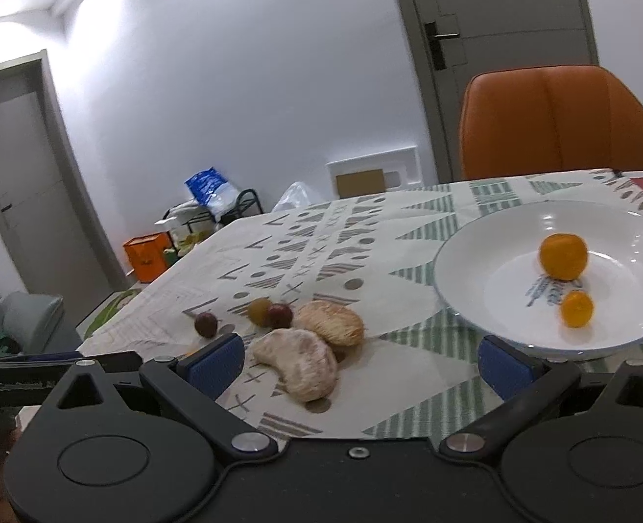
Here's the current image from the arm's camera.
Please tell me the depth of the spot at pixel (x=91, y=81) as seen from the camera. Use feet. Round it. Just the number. 7
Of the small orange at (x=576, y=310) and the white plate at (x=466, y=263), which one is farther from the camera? white plate
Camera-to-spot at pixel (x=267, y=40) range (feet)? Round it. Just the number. 5
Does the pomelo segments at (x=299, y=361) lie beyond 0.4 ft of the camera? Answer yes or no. yes
